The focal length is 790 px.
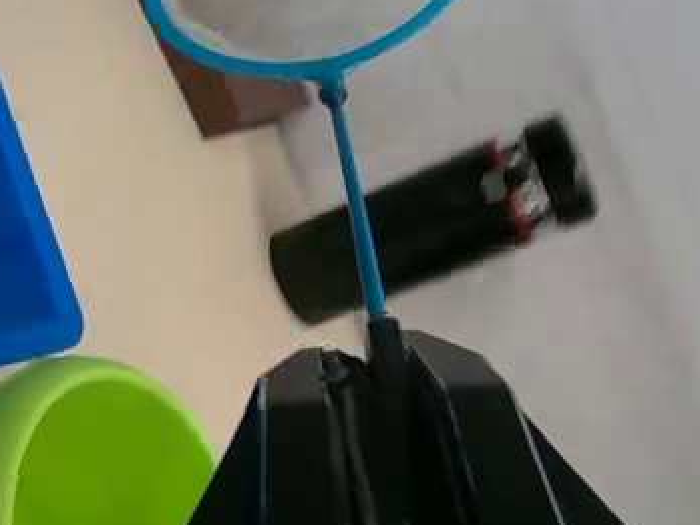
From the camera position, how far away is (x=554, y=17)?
0.61 m

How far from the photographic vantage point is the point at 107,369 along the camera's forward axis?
21.7 centimetres

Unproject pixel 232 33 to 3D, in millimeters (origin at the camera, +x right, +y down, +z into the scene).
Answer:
(-27, -52, 180)

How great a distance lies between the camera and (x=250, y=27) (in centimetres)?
17.8

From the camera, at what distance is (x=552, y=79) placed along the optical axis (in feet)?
2.01

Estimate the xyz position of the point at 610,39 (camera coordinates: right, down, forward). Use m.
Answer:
(0.190, -0.163, 0.601)

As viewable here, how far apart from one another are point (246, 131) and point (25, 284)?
362 millimetres

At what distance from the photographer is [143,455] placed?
0.771ft

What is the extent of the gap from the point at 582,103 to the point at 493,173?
7.38 inches

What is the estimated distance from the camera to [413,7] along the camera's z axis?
6.96 inches

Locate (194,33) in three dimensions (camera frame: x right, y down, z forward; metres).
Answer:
(-0.037, -0.054, 0.186)

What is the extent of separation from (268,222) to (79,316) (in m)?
0.32

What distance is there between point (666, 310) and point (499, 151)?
0.739 feet

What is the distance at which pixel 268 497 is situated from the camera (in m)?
0.06

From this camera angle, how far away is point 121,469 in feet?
0.78

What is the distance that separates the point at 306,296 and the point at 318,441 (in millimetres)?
447

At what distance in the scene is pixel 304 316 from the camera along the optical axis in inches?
20.66
